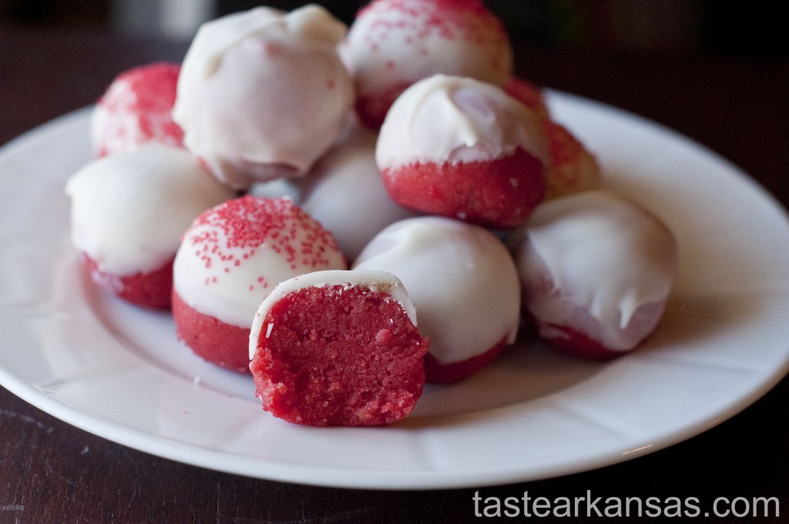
What's the camera's distance to the red cake ball at pixel <337, 350>? Answer in a sentence.
=> The depth of the red cake ball at pixel <337, 350> is 26.4 centimetres.
Please give distance of the red cake ball at pixel <337, 350> from the cake ball at pixel <264, 93>. Answer in a sentence.
=> The 3D distance between the red cake ball at pixel <337, 350> and the cake ball at pixel <264, 93> comes to 6.8 centimetres.
Let me know the depth of point <126, 250>. Tell me briefly.
=> The camera sees point <126, 250> at a depth of 30.1 centimetres.
Can you measure point <283, 41> to the cake ball with sprinkles at pixel <241, 271>? Answer in a sentence.
=> distance from point <283, 41> to the cake ball with sprinkles at pixel <241, 271> is roughly 5.8 centimetres
Q: distance between point <650, 157> and point <751, 439>? Answer in a sentence.
=> In the real scene, point <650, 157> and point <751, 439> are separated by 12.4 centimetres, point to point.
If I'm looking through this camera, how far away is the cake ball with sprinkles at pixel <241, 271>? Answer in a sentence.
=> The cake ball with sprinkles at pixel <241, 271> lies at roughly 27.9 centimetres from the camera.
What's the range from the camera to the cake ball at pixel <264, 93>? Answer in a sentence.
=> The cake ball at pixel <264, 93> is at a depth of 29.8 centimetres.
